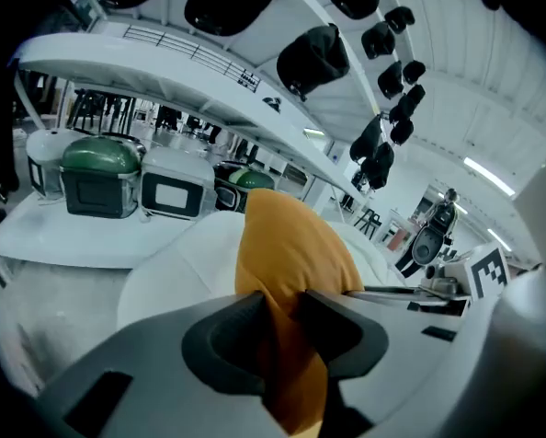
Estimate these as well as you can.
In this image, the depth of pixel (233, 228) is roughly 37.8 cm.
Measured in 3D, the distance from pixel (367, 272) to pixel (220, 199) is 77.1 cm.
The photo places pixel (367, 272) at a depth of 46.5 cm.
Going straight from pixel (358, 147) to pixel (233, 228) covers 62.0 cm.
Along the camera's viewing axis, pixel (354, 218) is 106.3 cm out.
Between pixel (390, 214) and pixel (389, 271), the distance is 164.1 cm.
